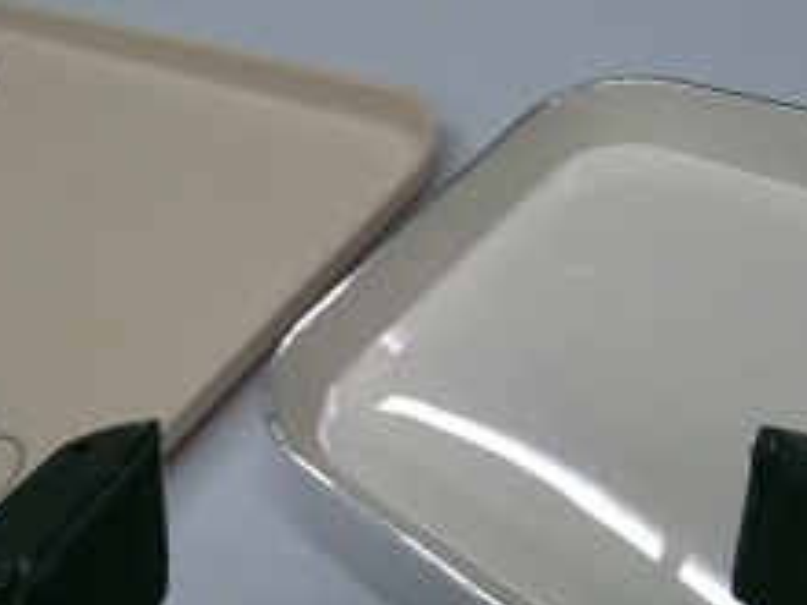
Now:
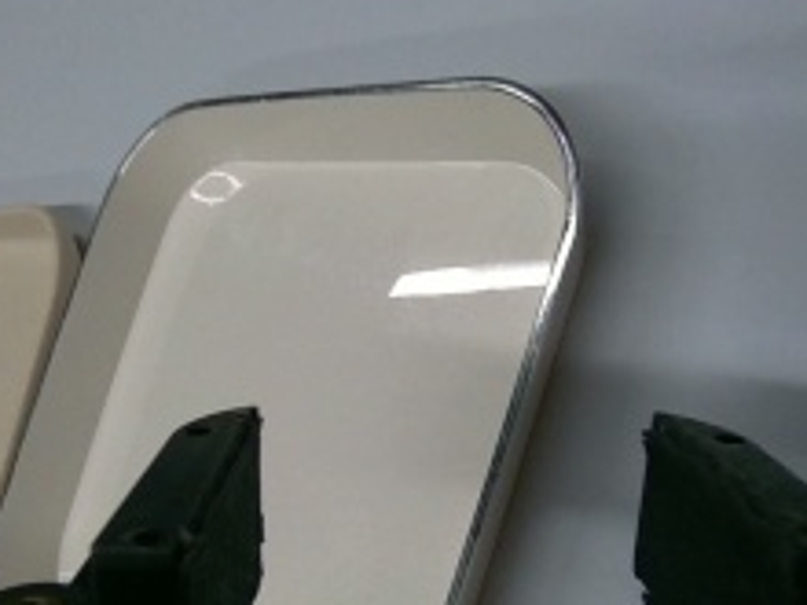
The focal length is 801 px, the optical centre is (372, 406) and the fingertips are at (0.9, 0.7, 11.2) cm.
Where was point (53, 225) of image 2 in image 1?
[430, 119]
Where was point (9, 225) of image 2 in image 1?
[350, 97]
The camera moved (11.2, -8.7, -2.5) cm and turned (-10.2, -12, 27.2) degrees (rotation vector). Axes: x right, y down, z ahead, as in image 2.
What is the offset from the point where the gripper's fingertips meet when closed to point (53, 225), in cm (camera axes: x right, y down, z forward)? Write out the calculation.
Match in image 1: (430, 119)
Lens distortion: small
With the camera's turn undone = (430, 119) rotated by (10.2, 12, -27.2) degrees = (419, -93)
Shift in x = 419 − 53 = 366 px
Pixels from centre = 419 − 372 = 47 px
Depth = (focal length × move right − pixels from centre × move ahead) / shift = (801 × 11.2 − 47 × (-2.5)) / 366 = (8971.2 − (-117.5)) / 366 = 9088.7 / 366 = 24.8 cm
Right of the camera = (x − centre x) × depth / focal length = (53 − 372) × 24.8 / 801 = -9.9 cm
Down from the camera = (y − centre y) × depth / focal length = (225 − 406) × 24.8 / 801 = -5.6 cm
Offset = (right, down, depth) − fingertips = (-9.9, -5.6, 24.8) − (0.9, 0.7, 11.2) = (-10.8, -6.3, 13.6) cm
Would the fingertips close on that exact spot? no
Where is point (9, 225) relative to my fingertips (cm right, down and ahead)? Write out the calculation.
Match in image 1: (350, 97)
Lens distortion: small
With the camera's turn undone = (350, 97) rotated by (10.2, 12, -27.2) degrees = (331, -65)
Shift in x = 331 − 9 = 322 px
Pixels from centre = 331 − 372 = -41 px
Depth = (focal length × move right − pixels from centre × move ahead) / shift = (801 × 11.2 − (-41) × (-2.5)) / 322 = (8971.2 − 102.5) / 322 = 8868.7 / 322 = 27.5 cm
Right of the camera ≈ -12.6 cm
Down from the camera ≈ -6.3 cm
Offset = (right, down, depth) − fingertips = (-12.6, -6.3, 27.5) − (0.9, 0.7, 11.2) = (-13.5, -7.0, 16.3) cm
Would the fingertips close on that exact spot? no
